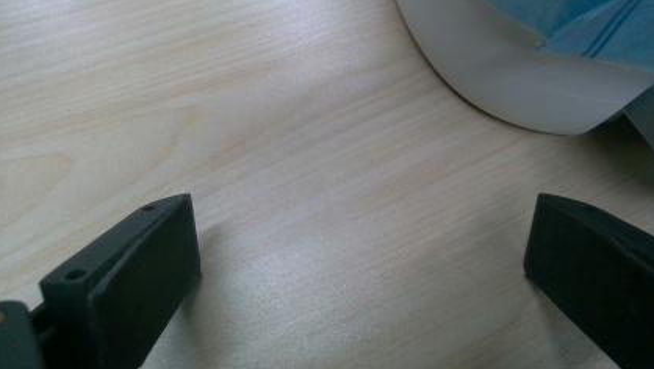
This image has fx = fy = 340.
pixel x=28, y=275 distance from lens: 10.7 centimeters
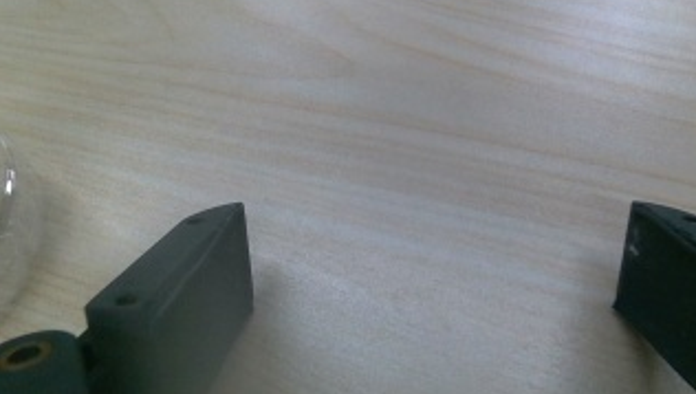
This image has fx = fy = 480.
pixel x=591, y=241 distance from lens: 10.9 centimeters
